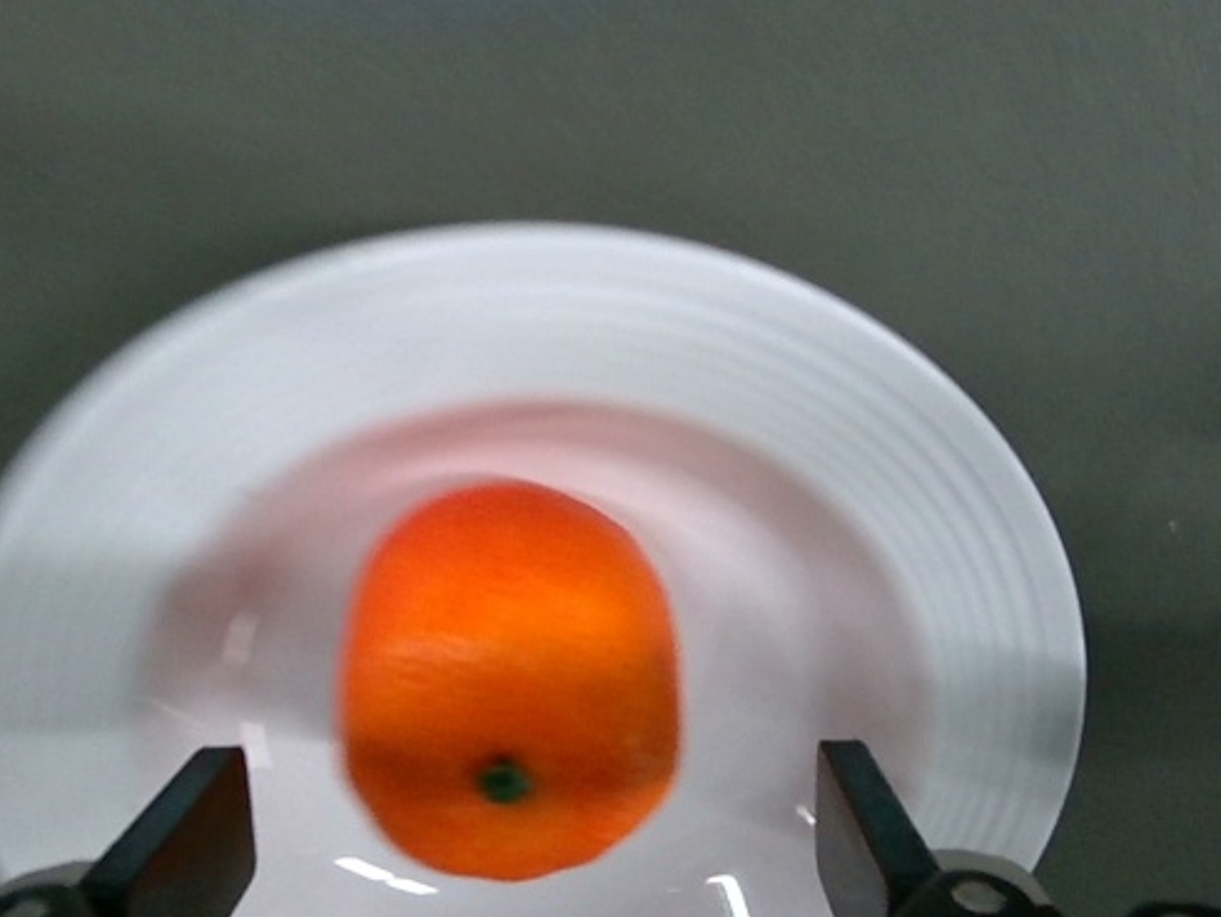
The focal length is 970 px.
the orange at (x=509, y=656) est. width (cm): 5.5
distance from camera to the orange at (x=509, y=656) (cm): 14.9
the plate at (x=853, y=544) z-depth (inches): 7.3
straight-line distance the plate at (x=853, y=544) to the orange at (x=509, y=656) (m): 0.075
